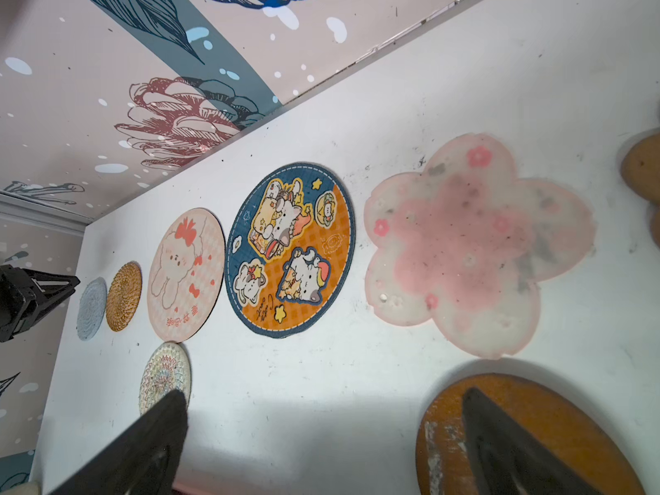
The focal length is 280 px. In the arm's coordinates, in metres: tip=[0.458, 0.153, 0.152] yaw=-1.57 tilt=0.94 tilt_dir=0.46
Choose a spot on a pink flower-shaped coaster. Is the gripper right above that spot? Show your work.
Pink flower-shaped coaster: pixel (474, 256)
Where the gripper would land: (421, 376)
Gap right in the picture ≈ 0.048 m
Gap up in the picture ≈ 0.077 m
Picture right, in the arm's axes = (cos(yaw), sin(yaw)) = (cos(-1.57), sin(-1.57)) = (0.001, -1.000)
Picture up, in the arm's axes = (-sin(yaw), cos(yaw)) = (1.000, 0.001)
Move = gap right × picture right + gap up × picture up = 0.048 × (0.001, -1.000) + 0.077 × (1.000, 0.001) = (0.077, -0.048) m
New position = tip + move = (0.458, 0.153) + (0.077, -0.048) = (0.535, 0.105) m
Distance to move = √(0.077² + (-0.048)²) = 0.091 m
Lined up (within 0.02 m)? 0.091 ≥ 0.02, so no
